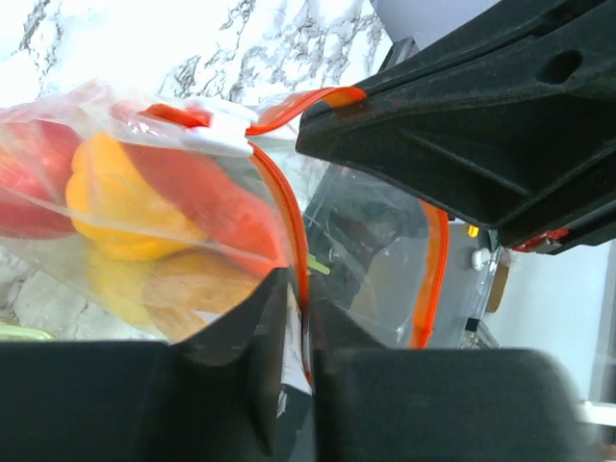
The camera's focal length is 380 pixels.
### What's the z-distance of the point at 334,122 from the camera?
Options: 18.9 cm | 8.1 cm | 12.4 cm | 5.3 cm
12.4 cm

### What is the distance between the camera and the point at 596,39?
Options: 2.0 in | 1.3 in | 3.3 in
3.3 in

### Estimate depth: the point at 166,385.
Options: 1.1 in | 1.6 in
1.6 in

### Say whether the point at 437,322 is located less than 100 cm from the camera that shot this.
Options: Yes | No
Yes

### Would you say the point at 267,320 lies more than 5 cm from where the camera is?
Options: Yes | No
Yes

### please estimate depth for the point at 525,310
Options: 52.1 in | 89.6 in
89.6 in

